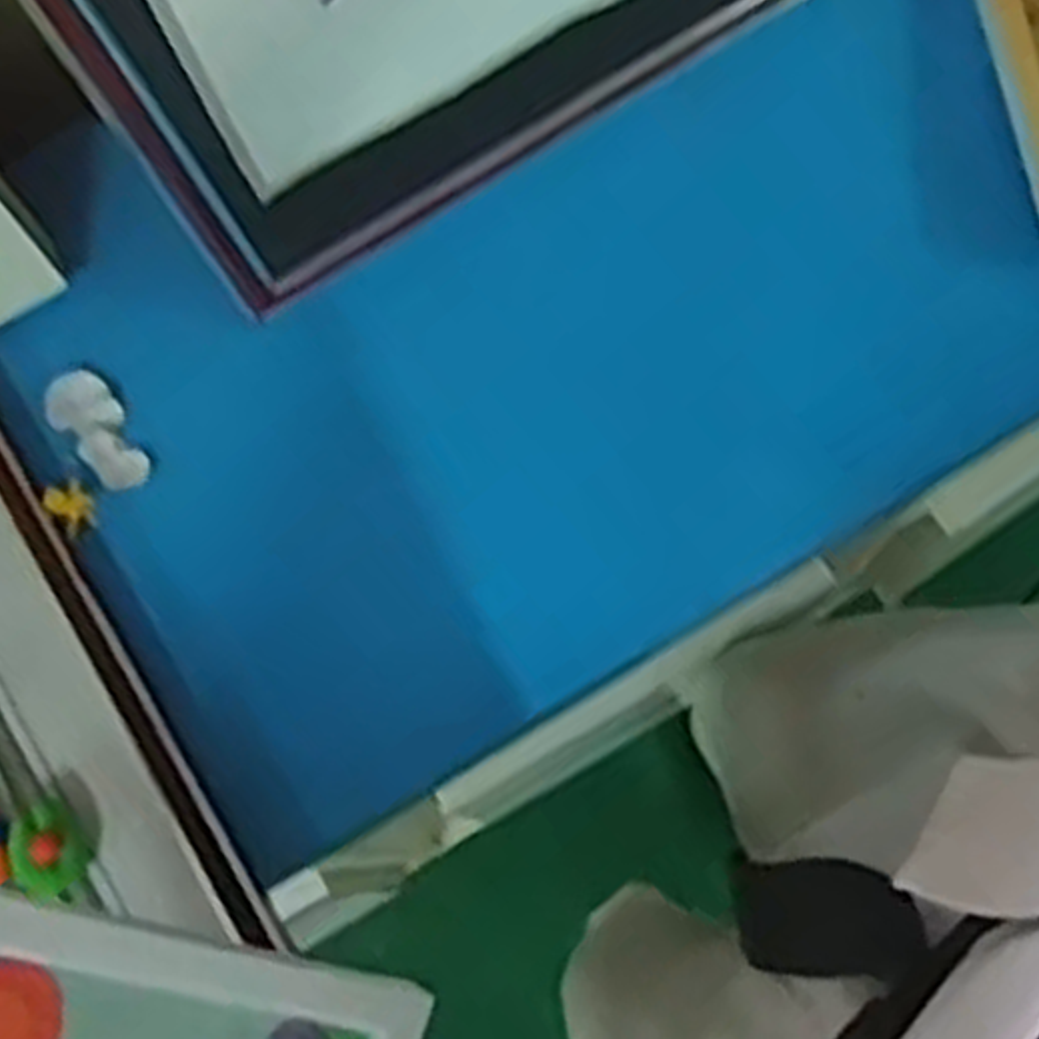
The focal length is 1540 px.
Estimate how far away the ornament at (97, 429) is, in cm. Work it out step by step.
Edge pixels: (57, 375), (143, 485)
Actual size ≈ 6.0 cm
Apparent size = √((143 − 57)² + (485 − 375)²) = 140 px
Distance from the camera = focal length × actual size ÷ apparent size = 1540 × 6.0 ÷ 140 = 66.0 cm
